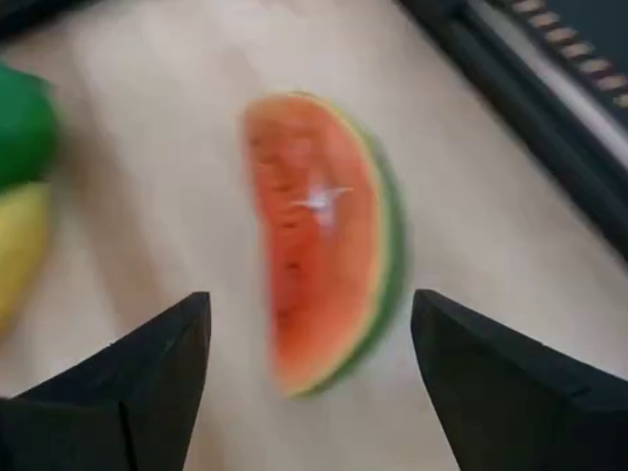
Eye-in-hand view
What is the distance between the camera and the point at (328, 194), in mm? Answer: about 195 mm
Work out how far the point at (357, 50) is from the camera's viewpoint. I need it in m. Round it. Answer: about 0.25 m
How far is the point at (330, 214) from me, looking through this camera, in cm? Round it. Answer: about 19 cm
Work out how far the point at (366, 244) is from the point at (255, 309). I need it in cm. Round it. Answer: about 7 cm
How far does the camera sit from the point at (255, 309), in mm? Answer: about 209 mm
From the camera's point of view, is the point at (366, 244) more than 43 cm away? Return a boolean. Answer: false
